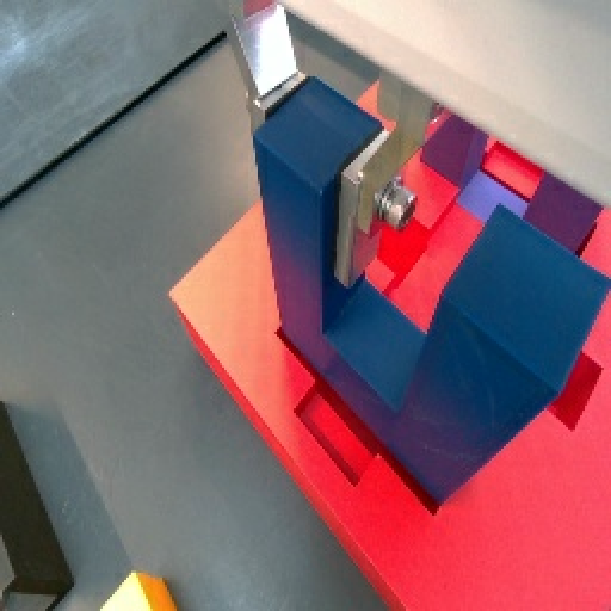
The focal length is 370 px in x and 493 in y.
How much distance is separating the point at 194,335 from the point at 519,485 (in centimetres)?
18.2

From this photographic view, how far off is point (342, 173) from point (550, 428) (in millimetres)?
141

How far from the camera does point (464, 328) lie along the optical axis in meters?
0.096

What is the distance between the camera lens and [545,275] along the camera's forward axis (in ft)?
0.309

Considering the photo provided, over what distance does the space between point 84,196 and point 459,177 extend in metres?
0.316

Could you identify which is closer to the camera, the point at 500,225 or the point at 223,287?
the point at 500,225

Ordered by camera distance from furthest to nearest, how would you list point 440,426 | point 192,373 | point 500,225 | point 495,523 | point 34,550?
1. point 192,373
2. point 34,550
3. point 495,523
4. point 440,426
5. point 500,225

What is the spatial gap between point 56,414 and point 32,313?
75mm

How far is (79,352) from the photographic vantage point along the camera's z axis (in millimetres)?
273

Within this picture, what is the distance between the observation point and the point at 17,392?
0.264 metres

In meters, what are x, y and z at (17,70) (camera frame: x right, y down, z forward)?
(-0.259, -0.163, 0.341)

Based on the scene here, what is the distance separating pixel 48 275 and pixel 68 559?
6.76 inches

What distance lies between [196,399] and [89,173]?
0.217 metres

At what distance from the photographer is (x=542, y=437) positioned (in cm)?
17.2

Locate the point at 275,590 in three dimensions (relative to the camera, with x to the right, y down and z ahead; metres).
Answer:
(-0.013, 0.118, 0.203)

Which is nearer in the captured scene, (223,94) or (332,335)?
(332,335)

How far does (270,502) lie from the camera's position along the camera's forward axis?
0.222 metres

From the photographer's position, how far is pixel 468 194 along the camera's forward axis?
0.808ft

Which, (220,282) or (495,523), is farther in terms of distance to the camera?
(220,282)

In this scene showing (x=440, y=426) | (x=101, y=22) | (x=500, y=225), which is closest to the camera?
(x=500, y=225)

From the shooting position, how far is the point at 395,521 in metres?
0.163

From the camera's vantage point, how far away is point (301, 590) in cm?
20.2

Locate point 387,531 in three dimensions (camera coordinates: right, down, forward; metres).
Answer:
(0.039, 0.074, 0.162)
